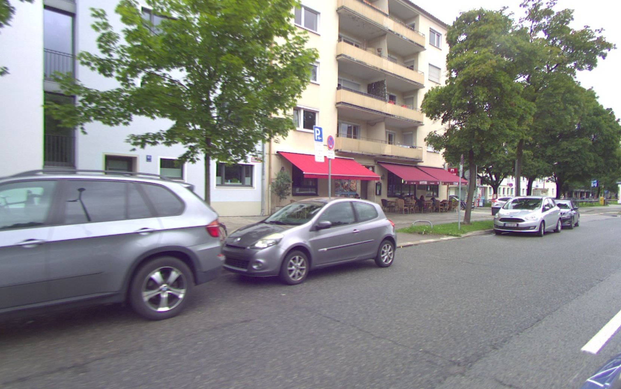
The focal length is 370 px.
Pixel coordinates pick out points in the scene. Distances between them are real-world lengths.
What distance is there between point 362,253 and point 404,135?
23.4 m

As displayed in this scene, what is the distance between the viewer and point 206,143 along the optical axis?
8625 mm

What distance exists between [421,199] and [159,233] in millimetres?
23313

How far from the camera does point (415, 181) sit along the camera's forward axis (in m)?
24.1

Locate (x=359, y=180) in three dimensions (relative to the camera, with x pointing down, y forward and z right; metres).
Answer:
(-0.90, 24.39, 3.18)

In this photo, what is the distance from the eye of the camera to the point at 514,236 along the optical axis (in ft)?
47.1

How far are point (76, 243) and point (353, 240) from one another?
4.75 metres

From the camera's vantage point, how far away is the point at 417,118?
27.5 metres

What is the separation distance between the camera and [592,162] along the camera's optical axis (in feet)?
139

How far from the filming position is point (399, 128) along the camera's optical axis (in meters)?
29.0

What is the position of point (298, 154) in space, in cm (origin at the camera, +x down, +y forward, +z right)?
(-206, 1980, -65)

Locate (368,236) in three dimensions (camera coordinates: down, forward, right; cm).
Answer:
(82, 762, 119)

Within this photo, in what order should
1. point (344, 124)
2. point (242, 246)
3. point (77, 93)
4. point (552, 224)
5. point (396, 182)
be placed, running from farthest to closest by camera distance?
point (396, 182) → point (344, 124) → point (552, 224) → point (77, 93) → point (242, 246)

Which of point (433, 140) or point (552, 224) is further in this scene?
point (433, 140)

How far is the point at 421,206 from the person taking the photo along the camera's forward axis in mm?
26024

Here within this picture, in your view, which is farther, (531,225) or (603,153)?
(603,153)

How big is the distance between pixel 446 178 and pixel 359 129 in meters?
7.31

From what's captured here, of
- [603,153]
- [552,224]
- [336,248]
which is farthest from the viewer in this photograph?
[603,153]

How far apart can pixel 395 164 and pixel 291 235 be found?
2082 centimetres

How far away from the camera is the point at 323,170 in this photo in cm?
1872

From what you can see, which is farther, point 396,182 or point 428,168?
point 396,182

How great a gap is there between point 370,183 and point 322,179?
16.2ft

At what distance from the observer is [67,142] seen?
1328 centimetres
